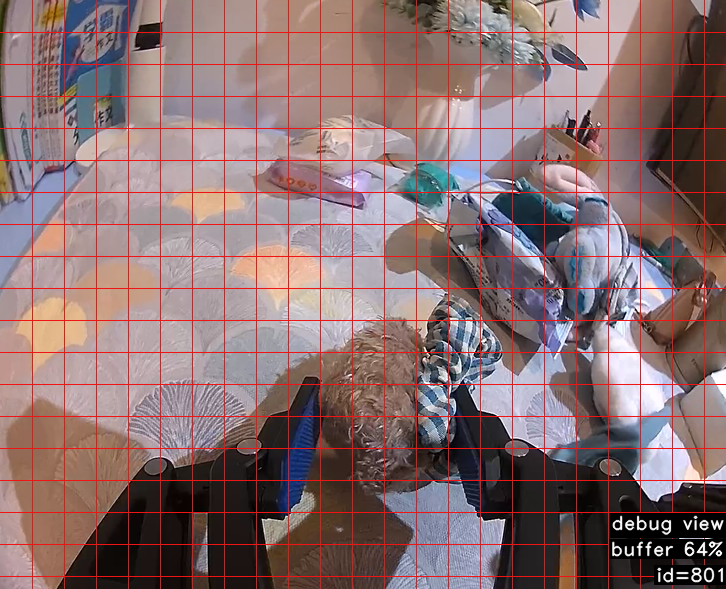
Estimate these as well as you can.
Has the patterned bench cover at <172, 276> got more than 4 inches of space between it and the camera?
Yes.
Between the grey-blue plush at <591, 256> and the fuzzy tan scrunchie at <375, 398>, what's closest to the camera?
fuzzy tan scrunchie
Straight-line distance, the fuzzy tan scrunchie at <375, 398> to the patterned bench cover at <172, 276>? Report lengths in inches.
5.4
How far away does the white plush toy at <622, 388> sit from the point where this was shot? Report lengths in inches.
5.7
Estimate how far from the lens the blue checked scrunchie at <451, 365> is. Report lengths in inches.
4.2
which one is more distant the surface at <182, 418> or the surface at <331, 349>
surface at <331, 349>
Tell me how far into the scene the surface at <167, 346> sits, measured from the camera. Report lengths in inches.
5.3
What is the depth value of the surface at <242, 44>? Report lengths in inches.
11.4
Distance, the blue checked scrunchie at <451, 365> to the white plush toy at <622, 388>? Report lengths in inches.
5.4
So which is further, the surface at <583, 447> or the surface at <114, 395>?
surface at <583, 447>
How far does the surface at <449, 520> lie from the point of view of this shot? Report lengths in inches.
4.3
